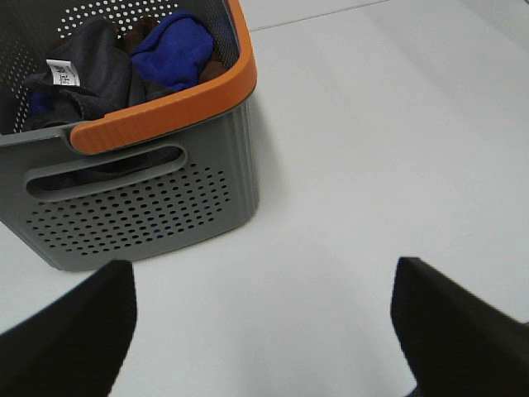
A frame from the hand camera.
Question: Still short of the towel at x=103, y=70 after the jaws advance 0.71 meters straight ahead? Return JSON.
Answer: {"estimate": false}

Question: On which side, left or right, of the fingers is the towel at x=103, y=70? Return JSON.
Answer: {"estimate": "left"}

